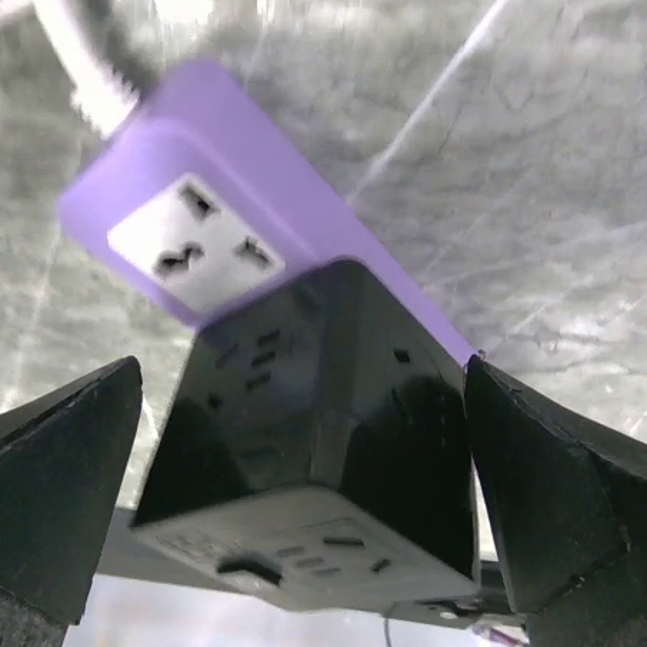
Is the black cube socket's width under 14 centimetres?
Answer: yep
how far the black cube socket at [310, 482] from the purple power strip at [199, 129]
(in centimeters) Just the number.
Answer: 7.5
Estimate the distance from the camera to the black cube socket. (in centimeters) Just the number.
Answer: 9.9
